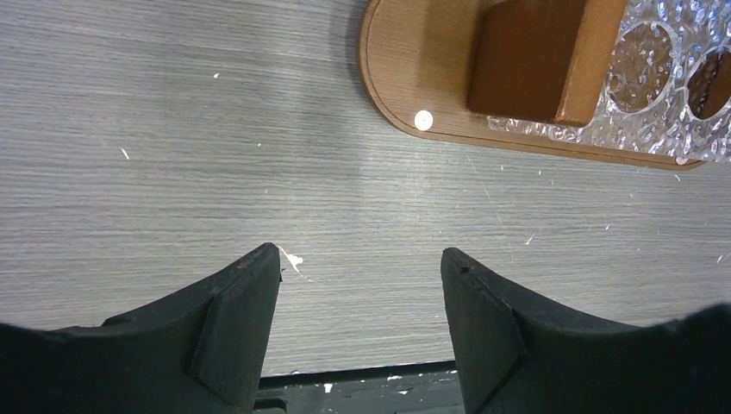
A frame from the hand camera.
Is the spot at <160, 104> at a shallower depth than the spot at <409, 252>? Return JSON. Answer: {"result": true}
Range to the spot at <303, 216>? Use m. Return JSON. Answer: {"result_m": 0.25}
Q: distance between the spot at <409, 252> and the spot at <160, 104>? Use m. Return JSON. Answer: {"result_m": 0.19}
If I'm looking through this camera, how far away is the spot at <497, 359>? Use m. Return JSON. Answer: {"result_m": 0.09}
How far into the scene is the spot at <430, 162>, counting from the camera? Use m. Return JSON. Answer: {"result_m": 0.26}
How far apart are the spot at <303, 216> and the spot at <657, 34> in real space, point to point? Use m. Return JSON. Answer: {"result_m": 0.21}
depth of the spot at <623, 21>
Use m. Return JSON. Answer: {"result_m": 0.16}
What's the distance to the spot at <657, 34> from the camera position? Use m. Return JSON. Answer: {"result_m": 0.17}
